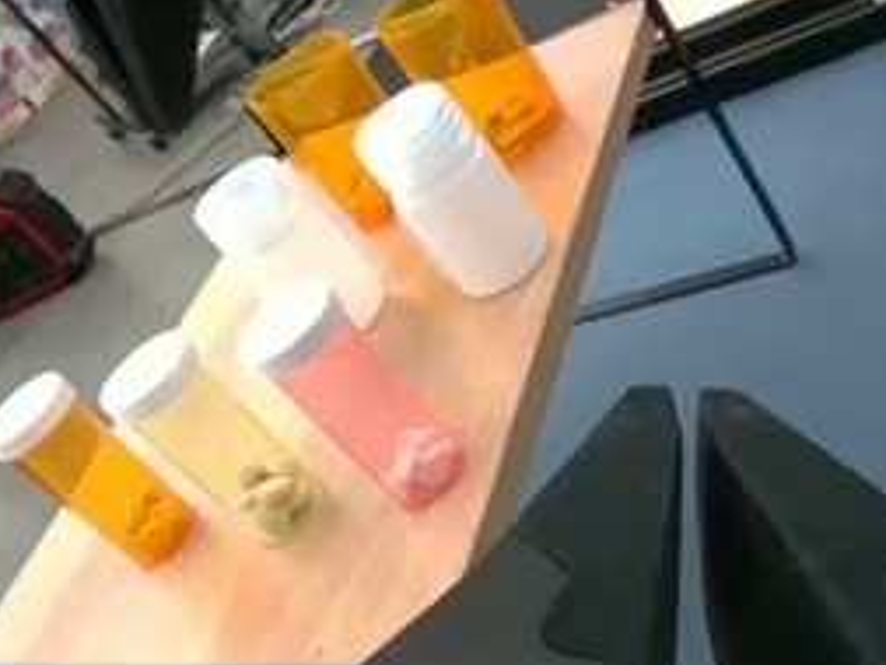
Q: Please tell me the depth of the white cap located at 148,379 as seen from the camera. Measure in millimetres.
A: 285 millimetres
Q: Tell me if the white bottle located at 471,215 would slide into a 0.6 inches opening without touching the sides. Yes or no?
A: no
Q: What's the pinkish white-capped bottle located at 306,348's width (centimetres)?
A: 2.3 centimetres
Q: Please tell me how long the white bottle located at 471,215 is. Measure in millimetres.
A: 65 millimetres
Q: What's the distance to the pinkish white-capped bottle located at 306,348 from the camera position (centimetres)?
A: 26.3 centimetres
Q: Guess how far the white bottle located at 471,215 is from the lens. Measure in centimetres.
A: 33.5 centimetres
